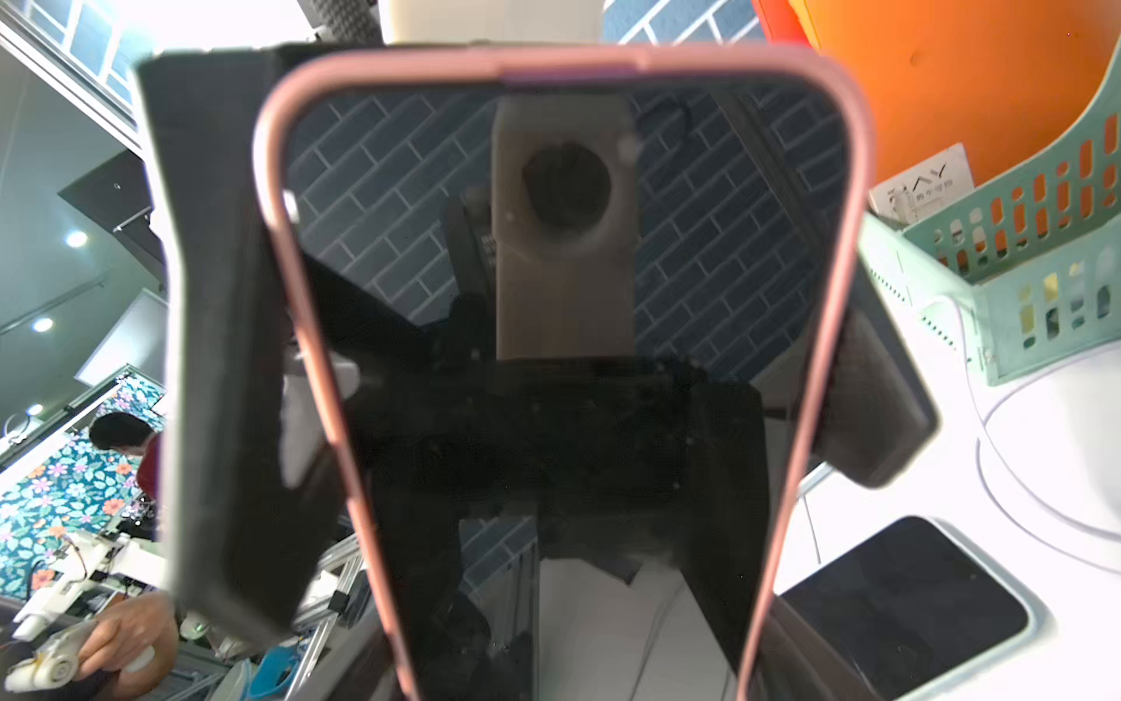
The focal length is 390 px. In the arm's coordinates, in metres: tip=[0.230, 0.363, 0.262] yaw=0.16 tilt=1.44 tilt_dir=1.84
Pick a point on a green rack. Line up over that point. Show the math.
Green rack: pixel (1032, 291)
Going straight down, the gripper lands: below the picture
Offset right in the picture ≈ 0.214 m
Offset up in the picture ≈ 0.169 m
Picture right, in the arm's axes = (cos(yaw), sin(yaw)) = (cos(0.16), sin(0.16)) = (0.987, 0.159)
Picture up, in the arm's axes = (-sin(yaw), cos(yaw)) = (-0.159, 0.987)
Move = offset right × picture right + offset up × picture up = 0.214 × (0.987, 0.159) + 0.169 × (-0.159, 0.987) = (0.184, 0.201) m
Goal = tip + move = (0.230, 0.363) + (0.184, 0.201) = (0.414, 0.564) m
Length of the move = √(0.184² + 0.201²) = 0.273 m
Lined up to begin with (within 0.02 m)? 0.273 ≥ 0.02, so no
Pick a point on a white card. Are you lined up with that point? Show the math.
White card: pixel (922, 181)
Going straight down, the gripper lands: below the picture
Offset right in the picture ≈ 0.235 m
Offset up in the picture ≈ 0.286 m
Picture right, in the arm's axes = (cos(yaw), sin(yaw)) = (cos(0.16), sin(0.16)) = (0.987, 0.159)
Picture up, in the arm's axes = (-sin(yaw), cos(yaw)) = (-0.159, 0.987)
Move = offset right × picture right + offset up × picture up = 0.235 × (0.987, 0.159) + 0.286 × (-0.159, 0.987) = (0.186, 0.320) m
Goal = tip + move = (0.230, 0.363) + (0.186, 0.320) = (0.416, 0.683) m
Length of the move = √(0.186² + 0.320²) = 0.370 m
Lined up (within 0.02 m)? 0.370 ≥ 0.02, so no
